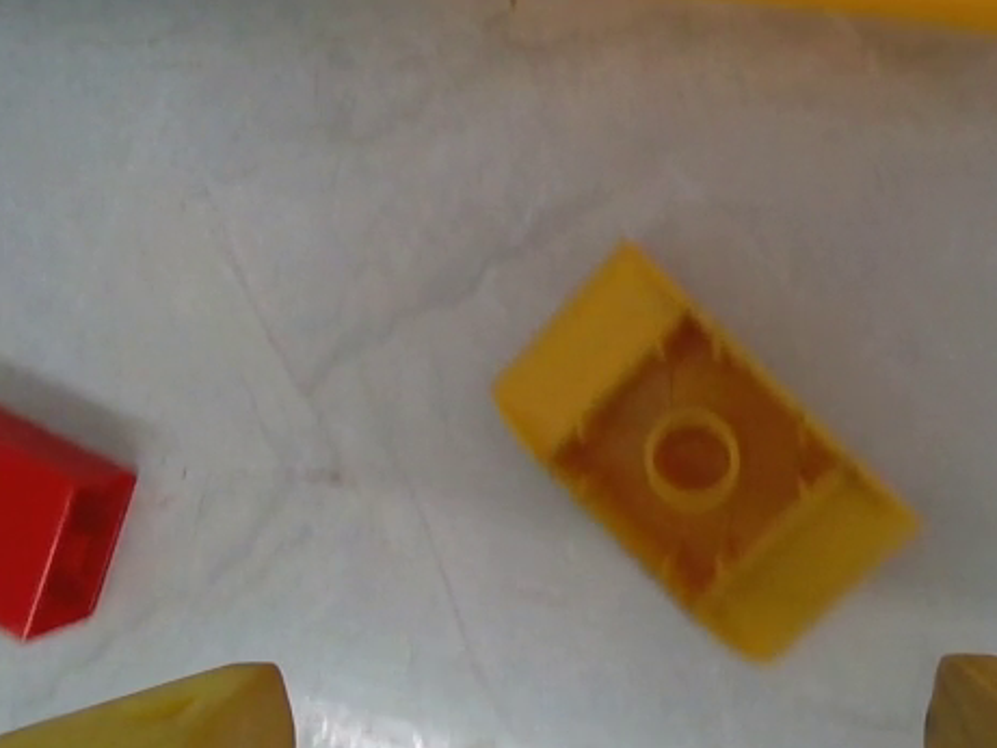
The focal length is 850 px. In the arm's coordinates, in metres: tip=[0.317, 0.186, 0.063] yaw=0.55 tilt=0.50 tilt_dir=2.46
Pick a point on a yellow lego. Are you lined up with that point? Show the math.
Yellow lego: pixel (669, 433)
Spot straight below the gripper: (660, 601)
Offset right in the picture ≈ 0.005 m
Offset up in the picture ≈ 0.029 m
Picture right, in the arm's axes = (cos(yaw), sin(yaw)) = (cos(0.55), sin(0.55)) = (0.853, 0.523)
Picture up, in the arm's axes = (-sin(yaw), cos(yaw)) = (-0.523, 0.853)
Move = offset right · picture right + offset up · picture up = 0.005 · (0.853, 0.523) + 0.029 · (-0.523, 0.853) = (-0.011, 0.027) m
Goal = tip + move = (0.317, 0.186) + (-0.011, 0.027) = (0.306, 0.213) m
Length of the move = √((-0.011)² + 0.027²) = 0.029 m
Lined up (within 0.02 m)? 0.029 ≥ 0.02, so no
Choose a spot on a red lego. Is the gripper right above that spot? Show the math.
Red lego: pixel (20, 509)
Spot straight below the gripper: (660, 601)
Offset right in the picture ≈ -0.112 m
Offset up in the picture ≈ 0.017 m
Picture right, in the arm's axes = (cos(yaw), sin(yaw)) = (cos(0.55), sin(0.55)) = (0.853, 0.523)
Picture up, in the arm's axes = (-sin(yaw), cos(yaw)) = (-0.523, 0.853)
Move = offset right · picture right + offset up · picture up = -0.112 · (0.853, 0.523) + 0.017 · (-0.523, 0.853) = (-0.104, -0.044) m
Goal = tip + move = (0.317, 0.186) + (-0.104, -0.044) = (0.213, 0.142) m
Length of the move = √((-0.104)² + (-0.044)²) = 0.113 m
Lined up (within 0.02 m)? 0.113 ≥ 0.02, so no
